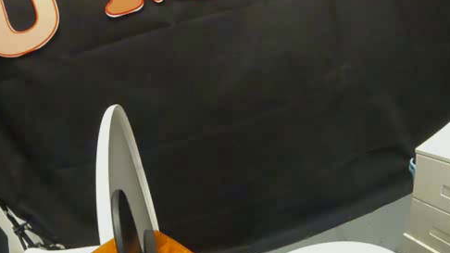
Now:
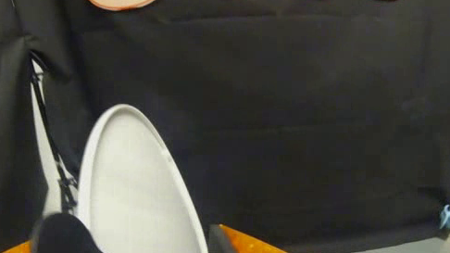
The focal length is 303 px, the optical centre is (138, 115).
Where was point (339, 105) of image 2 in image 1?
[259, 97]
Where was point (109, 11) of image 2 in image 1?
[12, 58]
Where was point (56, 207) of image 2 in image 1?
[19, 251]
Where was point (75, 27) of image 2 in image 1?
out of view
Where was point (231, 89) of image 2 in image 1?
[145, 107]
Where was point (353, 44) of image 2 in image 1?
[257, 34]
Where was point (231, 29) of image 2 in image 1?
[128, 49]
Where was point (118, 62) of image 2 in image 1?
[32, 105]
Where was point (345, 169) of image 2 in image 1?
[289, 156]
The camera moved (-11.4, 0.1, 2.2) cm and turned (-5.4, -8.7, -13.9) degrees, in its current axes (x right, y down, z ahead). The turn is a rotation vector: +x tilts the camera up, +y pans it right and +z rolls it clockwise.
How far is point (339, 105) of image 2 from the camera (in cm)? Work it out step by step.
Match in image 1: (259, 97)
Lens distortion: too large to triangulate
Estimated depth ≈ 86.4 cm
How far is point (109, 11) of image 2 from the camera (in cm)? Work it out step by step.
Match in image 1: (12, 58)
Lens distortion: too large to triangulate
Estimated depth ≈ 96.6 cm
